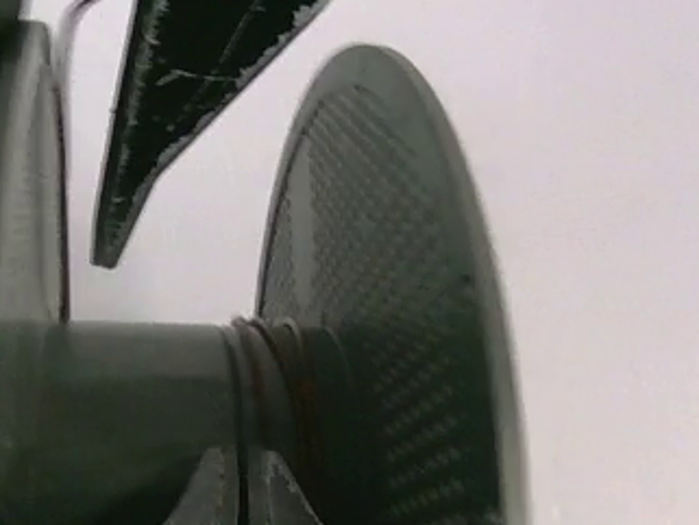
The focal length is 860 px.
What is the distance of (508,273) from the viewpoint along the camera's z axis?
368 mm

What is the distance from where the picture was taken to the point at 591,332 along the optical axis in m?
0.361

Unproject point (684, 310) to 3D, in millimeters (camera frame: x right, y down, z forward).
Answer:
(135, 21, 363)

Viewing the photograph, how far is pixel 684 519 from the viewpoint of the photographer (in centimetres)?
34.0

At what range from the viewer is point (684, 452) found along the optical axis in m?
0.347

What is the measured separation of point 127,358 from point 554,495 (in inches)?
9.12

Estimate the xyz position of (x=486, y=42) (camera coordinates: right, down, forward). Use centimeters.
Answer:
(5.9, -9.5, 39.7)

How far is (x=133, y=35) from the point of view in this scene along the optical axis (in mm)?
115

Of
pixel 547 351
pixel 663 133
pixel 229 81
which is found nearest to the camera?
pixel 229 81

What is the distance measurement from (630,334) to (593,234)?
4.4 centimetres

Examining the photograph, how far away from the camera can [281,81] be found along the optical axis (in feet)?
1.296

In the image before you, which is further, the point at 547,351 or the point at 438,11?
the point at 438,11

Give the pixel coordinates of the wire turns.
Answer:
(273, 382)

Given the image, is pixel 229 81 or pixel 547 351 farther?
pixel 547 351

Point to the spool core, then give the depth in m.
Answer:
(142, 382), 0.158 m

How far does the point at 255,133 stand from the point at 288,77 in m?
0.031

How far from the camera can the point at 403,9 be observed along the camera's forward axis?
40.2cm

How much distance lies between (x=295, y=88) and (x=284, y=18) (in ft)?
0.938

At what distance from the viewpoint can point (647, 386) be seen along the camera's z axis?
35.5 centimetres
